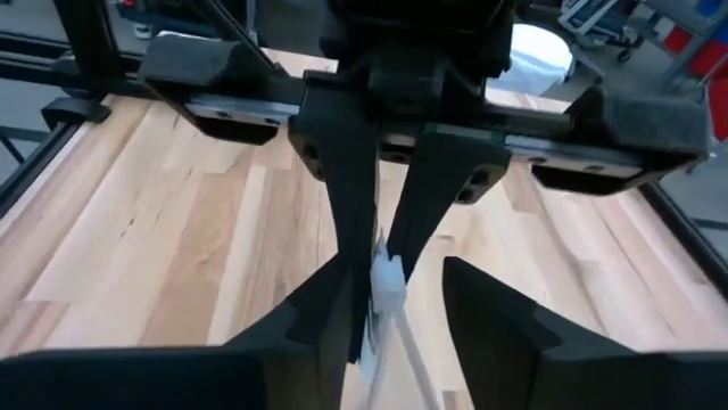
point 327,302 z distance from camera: 7.4 cm.
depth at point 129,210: 32.7 cm.
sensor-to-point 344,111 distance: 11.5 cm.
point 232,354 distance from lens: 3.4 cm.
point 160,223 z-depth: 32.4 cm.
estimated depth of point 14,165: 34.7 cm.
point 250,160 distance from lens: 40.2 cm.
